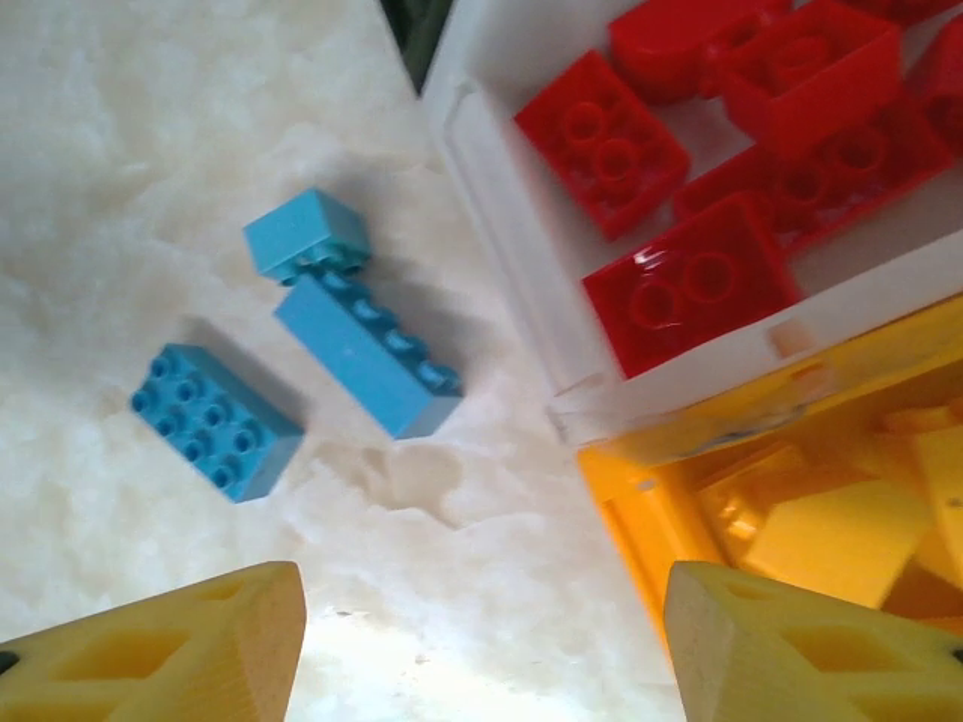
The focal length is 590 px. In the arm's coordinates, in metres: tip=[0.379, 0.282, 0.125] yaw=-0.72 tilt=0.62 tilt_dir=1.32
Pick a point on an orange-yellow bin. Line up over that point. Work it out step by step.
Orange-yellow bin: pixel (631, 497)
Where the gripper would land: (587, 501)
Error right in the picture ≈ 0.018 m
Error up in the picture ≈ 0.007 m
Picture right, in the arm's axes = (cos(yaw), sin(yaw)) = (cos(-0.72), sin(-0.72)) = (0.752, -0.659)
Picture up, in the arm's axes = (-sin(yaw), cos(yaw)) = (0.659, 0.752)
Move = error right * picture right + error up * picture up = 0.018 * (0.752, -0.659) + 0.007 * (0.659, 0.752) = (0.018, -0.007) m
New position = tip + move = (0.379, 0.282) + (0.018, -0.007) = (0.397, 0.275) m
Distance to move = sqrt(0.018^2 + (-0.007)^2) = 0.019 m
Lined up already (within 0.02 m)? 0.019 < 0.02, so yes
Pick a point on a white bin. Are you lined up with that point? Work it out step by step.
White bin: pixel (504, 257)
Where the gripper would land: (587, 501)
Error right in the picture ≈ -0.017 m
Error up in the picture ≈ 0.076 m
Picture right, in the arm's axes = (cos(yaw), sin(yaw)) = (cos(-0.72), sin(-0.72)) = (0.752, -0.659)
Picture up, in the arm's axes = (-sin(yaw), cos(yaw)) = (0.659, 0.752)
Move = error right * picture right + error up * picture up = -0.017 * (0.752, -0.659) + 0.076 * (0.659, 0.752) = (0.037, 0.068) m
New position = tip + move = (0.379, 0.282) + (0.037, 0.068) = (0.416, 0.350) m
Distance to move = sqrt(0.037^2 + 0.068^2) = 0.077 m
Lined up (within 0.02 m)? 0.077 >= 0.02, so no
